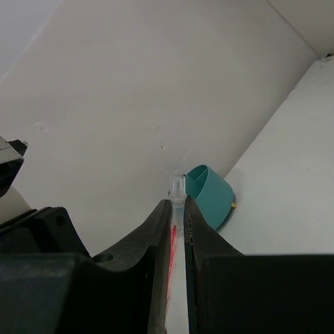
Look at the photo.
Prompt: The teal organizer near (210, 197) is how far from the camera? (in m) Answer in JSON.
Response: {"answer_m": 0.537}

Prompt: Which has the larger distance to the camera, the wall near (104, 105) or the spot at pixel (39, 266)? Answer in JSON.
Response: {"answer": "wall near (104, 105)"}

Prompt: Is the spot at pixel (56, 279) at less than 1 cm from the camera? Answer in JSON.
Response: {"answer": false}

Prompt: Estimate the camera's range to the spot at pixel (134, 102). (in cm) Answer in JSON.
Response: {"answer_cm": 67.9}

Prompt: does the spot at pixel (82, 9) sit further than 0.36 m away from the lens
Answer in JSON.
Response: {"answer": true}

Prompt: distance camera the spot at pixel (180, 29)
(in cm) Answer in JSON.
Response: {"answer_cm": 66.2}

